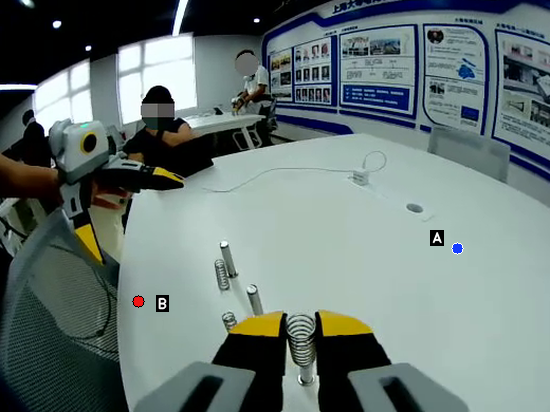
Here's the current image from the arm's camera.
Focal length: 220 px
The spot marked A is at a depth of 0.29 metres.
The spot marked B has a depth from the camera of 0.26 metres.
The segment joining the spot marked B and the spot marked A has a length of 0.53 metres.
